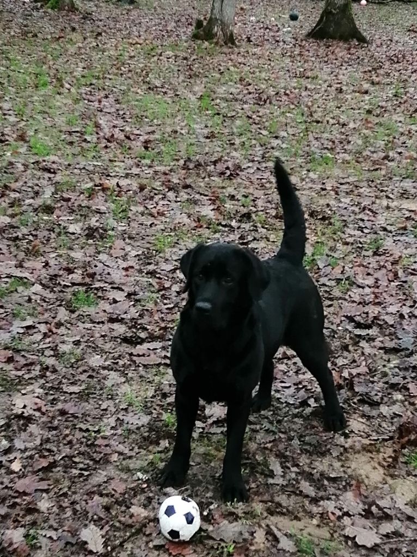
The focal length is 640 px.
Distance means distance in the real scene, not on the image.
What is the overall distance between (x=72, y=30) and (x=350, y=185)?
11370 millimetres

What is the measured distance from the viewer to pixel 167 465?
12.0 feet

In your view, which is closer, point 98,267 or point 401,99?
point 98,267

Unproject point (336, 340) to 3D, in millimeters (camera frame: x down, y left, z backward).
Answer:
(513, -1060, -5273)

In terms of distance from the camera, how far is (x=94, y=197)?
7828mm

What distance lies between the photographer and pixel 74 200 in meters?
7.68

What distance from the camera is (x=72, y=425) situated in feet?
13.6

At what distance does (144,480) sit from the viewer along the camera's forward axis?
3670 millimetres

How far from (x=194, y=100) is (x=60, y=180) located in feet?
16.1

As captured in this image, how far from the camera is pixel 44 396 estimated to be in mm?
4422

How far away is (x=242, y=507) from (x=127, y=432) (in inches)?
38.8

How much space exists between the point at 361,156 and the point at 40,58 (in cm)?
812

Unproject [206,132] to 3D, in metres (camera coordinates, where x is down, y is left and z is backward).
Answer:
(-2.42, 0.03, -10.55)

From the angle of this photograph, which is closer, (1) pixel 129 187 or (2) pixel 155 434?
(2) pixel 155 434

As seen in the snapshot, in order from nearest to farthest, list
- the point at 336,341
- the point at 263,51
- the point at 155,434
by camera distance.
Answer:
1. the point at 155,434
2. the point at 336,341
3. the point at 263,51

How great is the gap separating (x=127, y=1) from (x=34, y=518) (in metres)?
22.0

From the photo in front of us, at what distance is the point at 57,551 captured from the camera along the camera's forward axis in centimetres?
320

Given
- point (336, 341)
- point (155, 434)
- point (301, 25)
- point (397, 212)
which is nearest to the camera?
point (155, 434)

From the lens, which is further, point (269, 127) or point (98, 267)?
point (269, 127)

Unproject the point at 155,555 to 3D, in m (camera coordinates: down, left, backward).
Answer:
(1.39, 0.27, -3.18)

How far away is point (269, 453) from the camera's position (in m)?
3.96

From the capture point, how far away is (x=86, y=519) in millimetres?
3375

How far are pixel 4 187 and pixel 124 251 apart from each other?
2061mm
